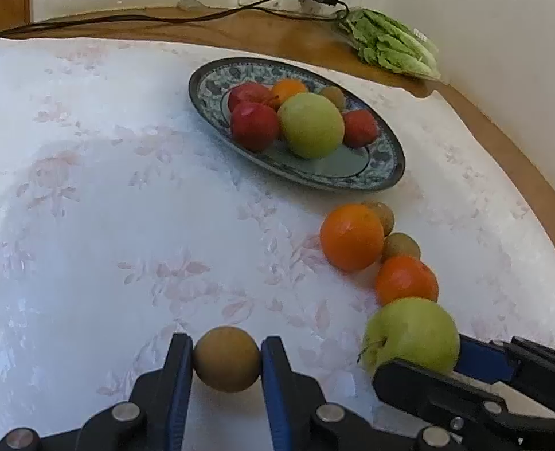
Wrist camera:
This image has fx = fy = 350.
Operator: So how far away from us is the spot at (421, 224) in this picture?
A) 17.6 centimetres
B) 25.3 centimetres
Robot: B) 25.3 centimetres
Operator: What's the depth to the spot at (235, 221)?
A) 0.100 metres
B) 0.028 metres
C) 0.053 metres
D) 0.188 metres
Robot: D) 0.188 metres
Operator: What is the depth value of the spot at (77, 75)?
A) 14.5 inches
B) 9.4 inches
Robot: B) 9.4 inches
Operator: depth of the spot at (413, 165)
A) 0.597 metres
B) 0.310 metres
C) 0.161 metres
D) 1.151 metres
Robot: B) 0.310 metres
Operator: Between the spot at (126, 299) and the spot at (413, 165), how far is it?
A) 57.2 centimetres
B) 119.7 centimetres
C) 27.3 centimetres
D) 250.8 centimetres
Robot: C) 27.3 centimetres
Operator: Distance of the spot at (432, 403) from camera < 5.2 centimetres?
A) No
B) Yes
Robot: A) No
